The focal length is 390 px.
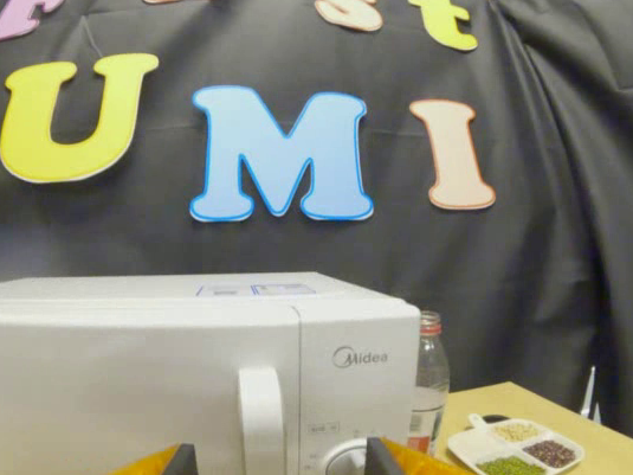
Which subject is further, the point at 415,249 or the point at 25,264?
the point at 415,249

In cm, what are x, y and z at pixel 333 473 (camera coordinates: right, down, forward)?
(1.6, 17.7, 20.8)

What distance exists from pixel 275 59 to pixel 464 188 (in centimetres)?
54.0

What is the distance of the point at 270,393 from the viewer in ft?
0.604

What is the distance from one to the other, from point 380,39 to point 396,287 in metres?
0.727

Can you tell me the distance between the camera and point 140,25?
0.697 metres

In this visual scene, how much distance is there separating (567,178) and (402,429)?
0.985 metres

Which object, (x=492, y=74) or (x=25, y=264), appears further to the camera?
(x=492, y=74)

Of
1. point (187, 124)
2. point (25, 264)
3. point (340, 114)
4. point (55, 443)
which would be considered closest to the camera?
point (55, 443)

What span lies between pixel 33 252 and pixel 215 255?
36.0 cm

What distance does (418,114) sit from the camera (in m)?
0.848

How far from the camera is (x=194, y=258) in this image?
671 millimetres

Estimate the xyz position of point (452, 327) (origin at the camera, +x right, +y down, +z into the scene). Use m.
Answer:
(0.295, 0.210, 0.752)

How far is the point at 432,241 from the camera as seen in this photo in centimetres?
78.3

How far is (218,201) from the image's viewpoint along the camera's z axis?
69.2 cm

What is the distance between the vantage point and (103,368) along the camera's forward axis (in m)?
0.178

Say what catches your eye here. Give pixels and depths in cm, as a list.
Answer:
- white box-shaped microwave oven [135, 413]: 18.1 cm

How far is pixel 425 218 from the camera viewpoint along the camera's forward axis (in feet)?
2.601
